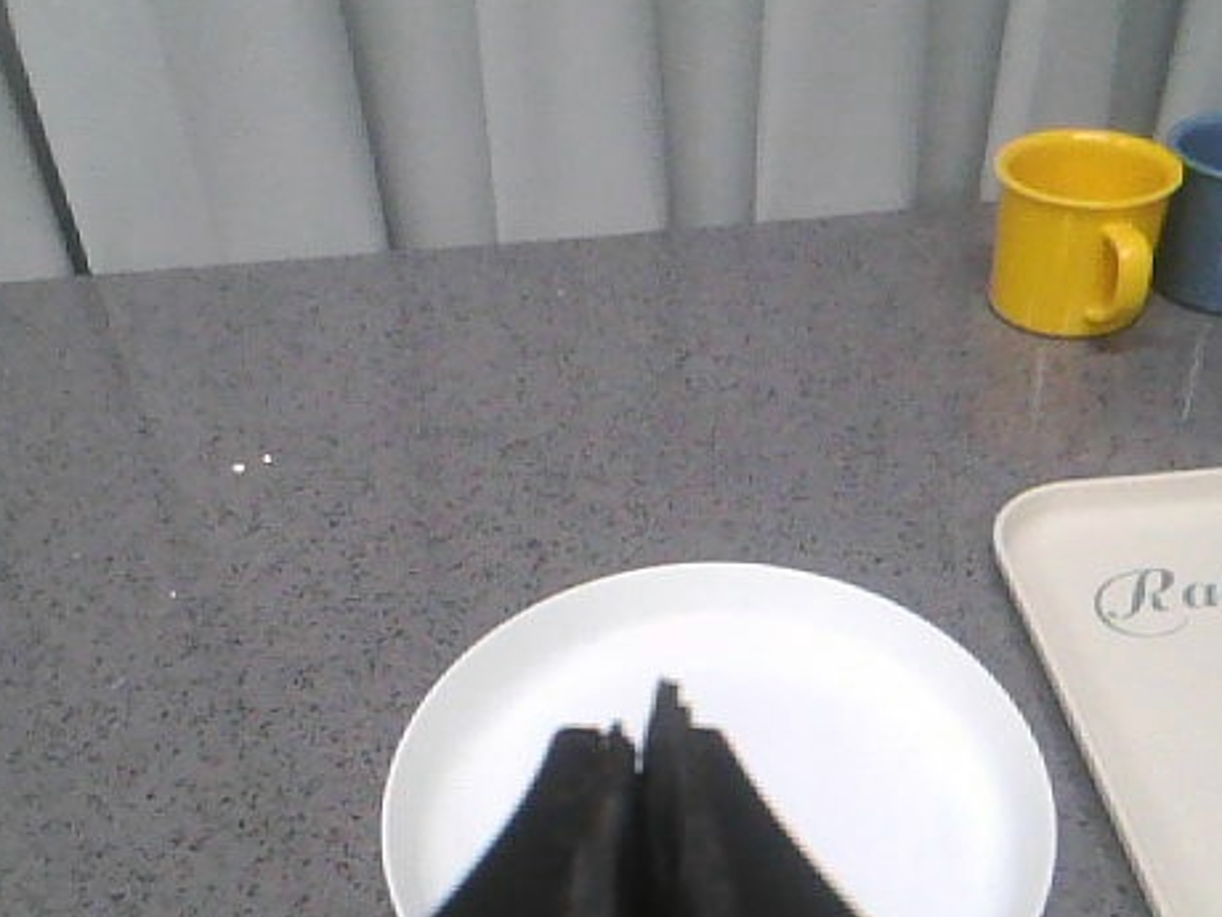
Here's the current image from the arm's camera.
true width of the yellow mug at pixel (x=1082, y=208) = 7 centimetres
